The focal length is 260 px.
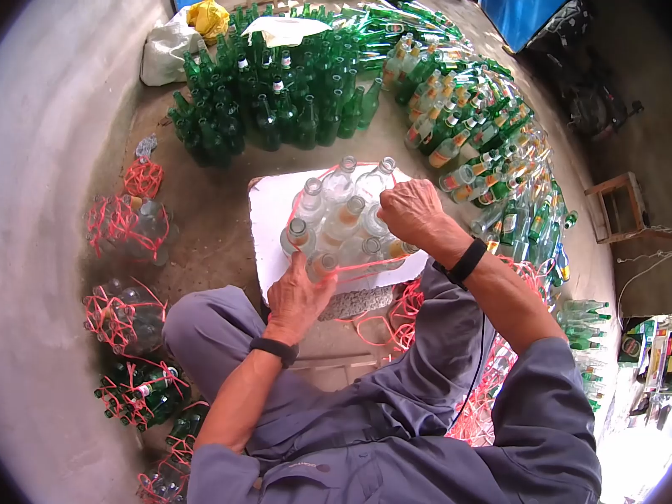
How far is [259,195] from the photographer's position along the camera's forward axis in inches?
24.93

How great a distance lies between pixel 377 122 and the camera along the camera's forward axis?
945 millimetres

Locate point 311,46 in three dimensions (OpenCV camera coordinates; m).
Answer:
(-0.093, -0.771, 0.745)

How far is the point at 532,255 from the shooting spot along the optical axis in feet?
3.072

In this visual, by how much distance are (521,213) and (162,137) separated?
5.104 feet

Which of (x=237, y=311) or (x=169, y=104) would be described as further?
(x=169, y=104)

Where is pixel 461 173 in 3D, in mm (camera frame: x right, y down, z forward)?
(433, -271, 794)

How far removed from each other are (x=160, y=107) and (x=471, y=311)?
1.289m

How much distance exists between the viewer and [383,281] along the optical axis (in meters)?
0.646

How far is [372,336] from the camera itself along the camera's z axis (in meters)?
0.810

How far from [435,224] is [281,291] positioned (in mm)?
252

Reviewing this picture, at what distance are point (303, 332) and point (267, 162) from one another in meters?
0.675

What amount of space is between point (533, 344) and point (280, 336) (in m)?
0.346

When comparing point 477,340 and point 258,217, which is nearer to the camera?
point 477,340

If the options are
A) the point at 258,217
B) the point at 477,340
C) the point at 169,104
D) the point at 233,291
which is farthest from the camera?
the point at 169,104

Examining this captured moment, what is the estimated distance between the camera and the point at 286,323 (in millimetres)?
382

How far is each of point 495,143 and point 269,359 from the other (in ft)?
3.946

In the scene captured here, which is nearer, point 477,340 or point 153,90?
point 477,340

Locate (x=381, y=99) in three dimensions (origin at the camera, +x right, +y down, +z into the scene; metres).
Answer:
(0.200, -0.667, 0.981)

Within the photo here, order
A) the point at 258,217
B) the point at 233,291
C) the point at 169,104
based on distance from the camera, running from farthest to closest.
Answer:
1. the point at 169,104
2. the point at 258,217
3. the point at 233,291

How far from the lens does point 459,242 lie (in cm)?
30.1

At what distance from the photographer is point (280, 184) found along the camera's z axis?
2.113 feet

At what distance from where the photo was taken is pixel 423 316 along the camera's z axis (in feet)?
1.577
